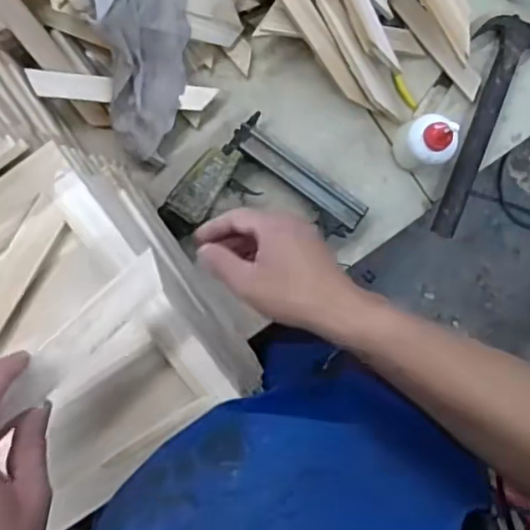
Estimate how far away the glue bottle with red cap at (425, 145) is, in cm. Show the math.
Edge pixels: (392, 142), (458, 142)
Physical size: about 7.3 cm
Apparent size = 458 - 392 = 66 px
Focal length: about 590 px
Distance from the camera = focal length * physical size / apparent size = 590 * 7.3 / 66 = 65.3 cm
